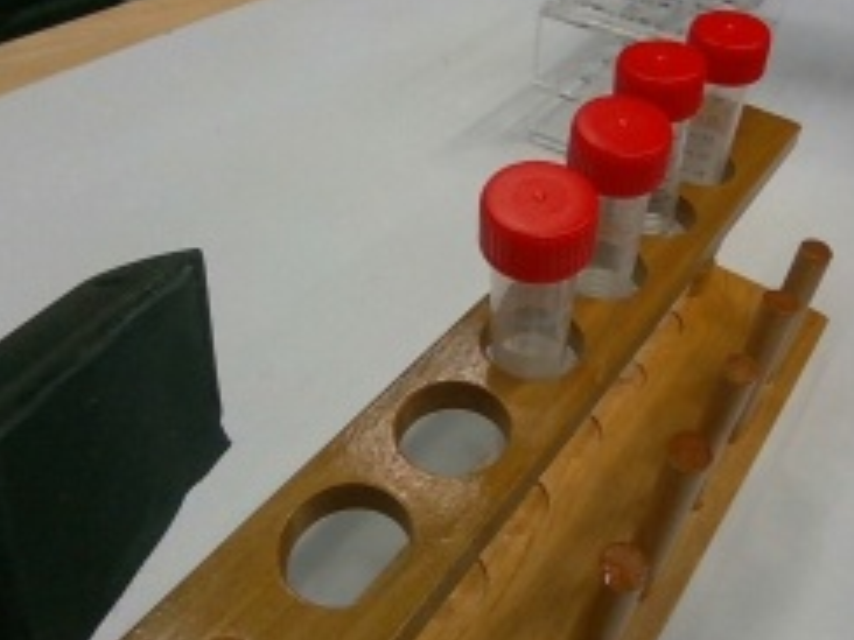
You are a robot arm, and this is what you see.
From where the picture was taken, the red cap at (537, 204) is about 13.1 cm away.
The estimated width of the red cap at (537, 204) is 2.0 cm.
